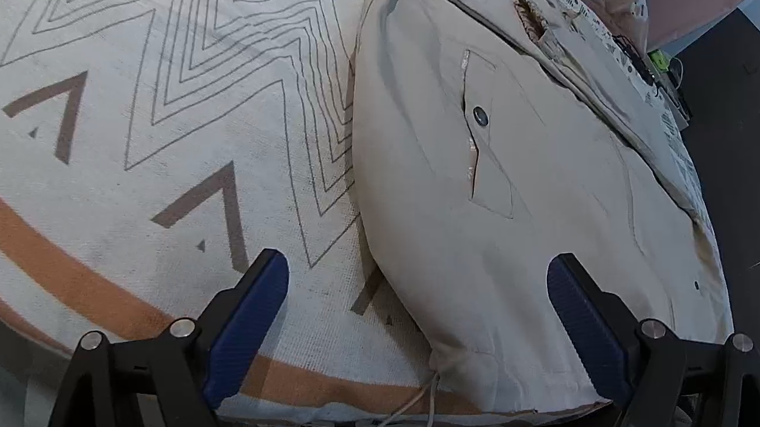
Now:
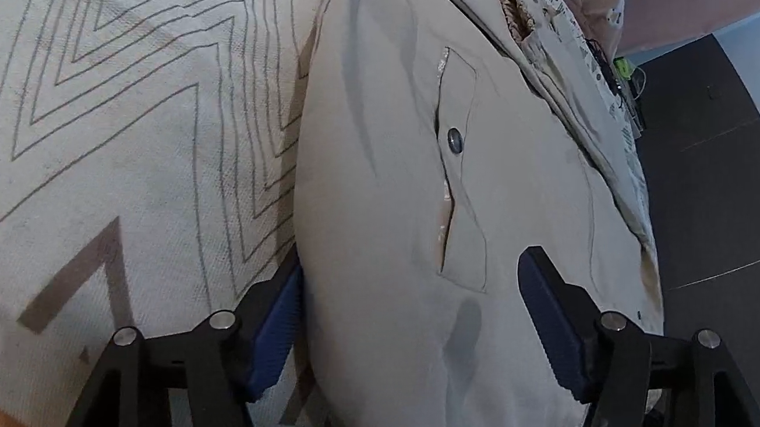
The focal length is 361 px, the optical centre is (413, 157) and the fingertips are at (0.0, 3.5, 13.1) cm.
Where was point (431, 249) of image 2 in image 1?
[462, 183]
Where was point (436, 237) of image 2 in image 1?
[466, 175]
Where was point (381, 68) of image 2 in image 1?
[411, 64]
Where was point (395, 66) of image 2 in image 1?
[423, 65]
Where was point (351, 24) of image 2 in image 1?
[382, 37]
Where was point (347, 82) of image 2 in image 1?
[384, 77]
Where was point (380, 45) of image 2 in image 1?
[409, 51]
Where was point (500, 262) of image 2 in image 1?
[528, 207]
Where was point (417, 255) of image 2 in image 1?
[451, 187]
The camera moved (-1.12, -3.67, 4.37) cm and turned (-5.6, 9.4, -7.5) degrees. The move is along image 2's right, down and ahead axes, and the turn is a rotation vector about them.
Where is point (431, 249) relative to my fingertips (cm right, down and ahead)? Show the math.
In image 1: (462, 183)
Lens distortion: small
With the camera's turn undone = (462, 183) rotated by (5.6, -9.4, 7.5) degrees = (401, 150)
Disparity in y = 150 − 249 = -99 px
Pixels from centre = 150 − 157 = -7 px
Depth = (focal length × move down − pixels from centre × move ahead) ÷ disparity = (361 × (-3.67) − (-7) × 4.37) ÷ (-99) = (-1324.87 − (-30.59)) ÷ (-99) = -1294.28 ÷ (-99) = 13.1 cm
Right of the camera = (x − centre x) × depth ÷ focal length = (431 − 413) × 13.1 ÷ 361 = 0.7 cm
Down from the camera = (y − centre y) × depth ÷ focal length = (249 − 157) × 13.1 ÷ 361 = 3.3 cm
Offset = (right, down, depth) − fingertips = (0.7, 3.3, 13.1) − (0.0, 3.5, 13.1) = (0.7, -0.2, 0.0) cm
If I closed now, would that point be between the fingertips? yes
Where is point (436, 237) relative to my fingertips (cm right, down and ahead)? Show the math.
In image 1: (466, 175)
Lens distortion: small
With the camera's turn undone = (466, 175) rotated by (5.6, -9.4, 7.5) degrees = (406, 143)
Disparity in y = 143 − 237 = -94 px
Pixels from centre = 143 − 157 = -14 px
Depth = (focal length × move down − pixels from centre × move ahead) ÷ disparity = (361 × (-3.67) − (-14) × 4.37) ÷ (-94) = (-1324.87 − (-61.18)) ÷ (-94) = -1263.69 ÷ (-94) = 13.4 cm
Right of the camera = (x − centre x) × depth ÷ focal length = (436 − 413) × 13.4 ÷ 361 = 0.9 cm
Down from the camera = (y − centre y) × depth ÷ focal length = (237 − 157) × 13.4 ÷ 361 = 3.0 cm
Offset = (right, down, depth) − fingertips = (0.9, 3.0, 13.4) − (0.0, 3.5, 13.1) = (0.9, -0.5, 0.3) cm
If I closed now, would that point be between the fingertips? yes
